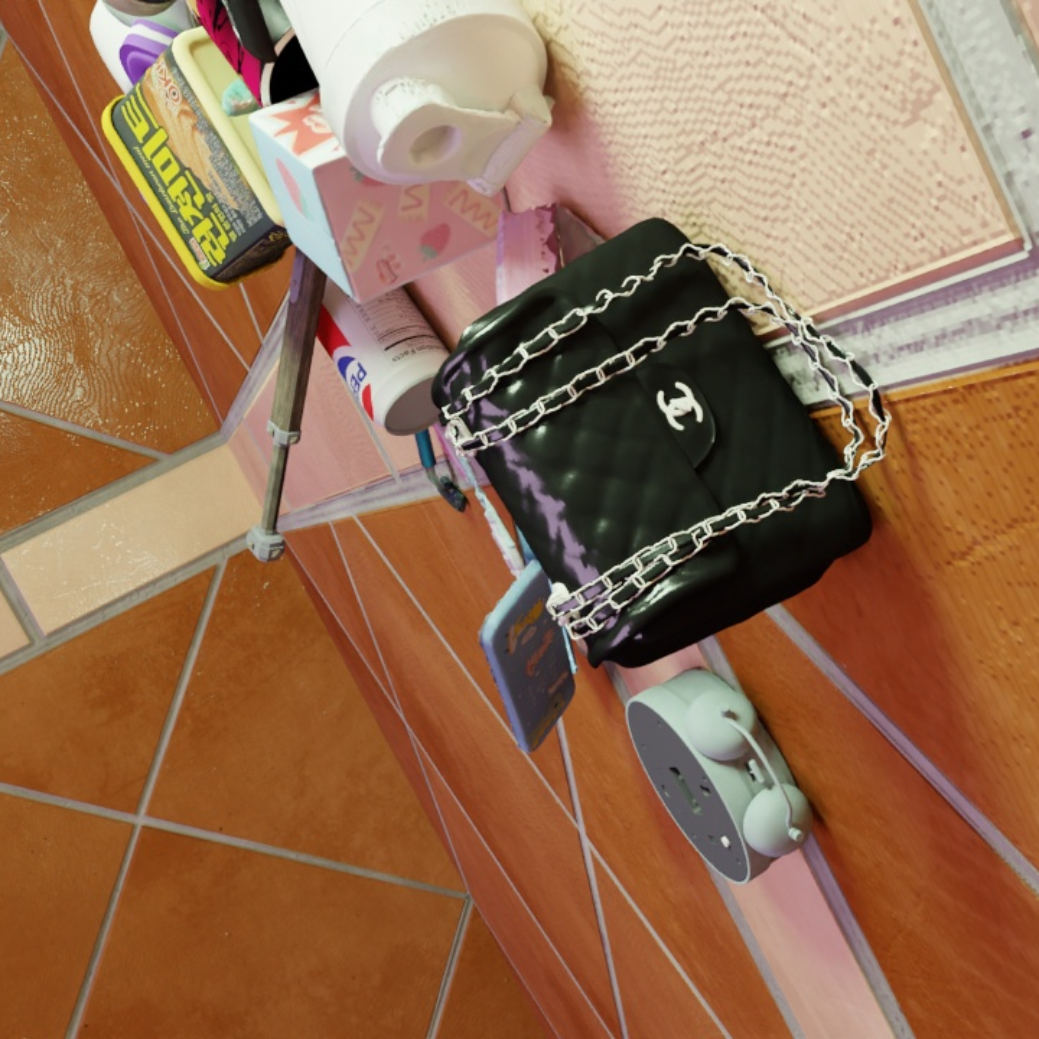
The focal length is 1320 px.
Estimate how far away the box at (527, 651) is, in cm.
88.0
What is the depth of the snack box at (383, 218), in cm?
68.3
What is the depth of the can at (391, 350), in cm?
92.3
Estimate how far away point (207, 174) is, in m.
0.77
